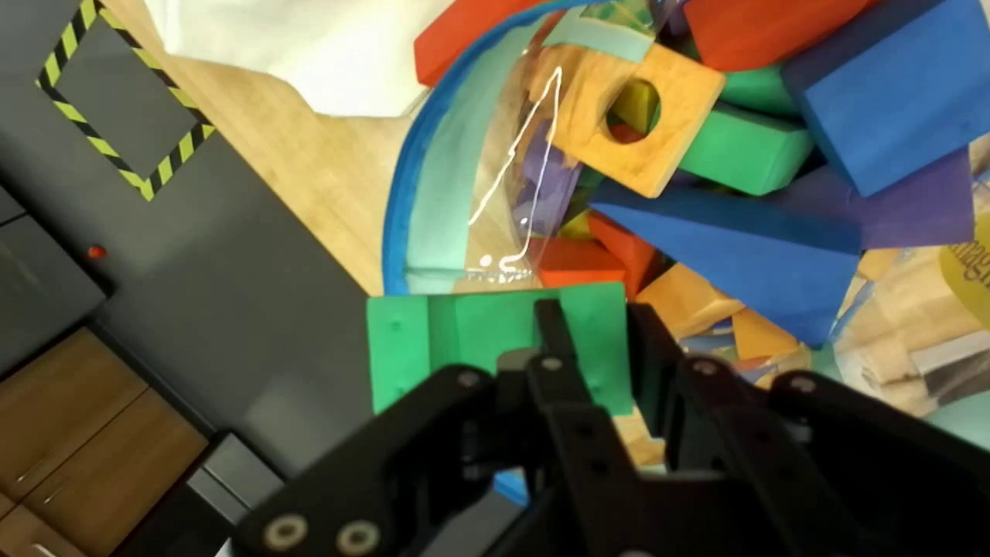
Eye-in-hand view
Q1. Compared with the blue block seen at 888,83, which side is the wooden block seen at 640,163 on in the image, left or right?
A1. left

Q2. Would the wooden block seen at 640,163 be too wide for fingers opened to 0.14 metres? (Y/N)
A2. N

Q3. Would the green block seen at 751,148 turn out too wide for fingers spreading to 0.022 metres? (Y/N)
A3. Y

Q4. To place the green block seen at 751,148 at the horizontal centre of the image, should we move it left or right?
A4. left

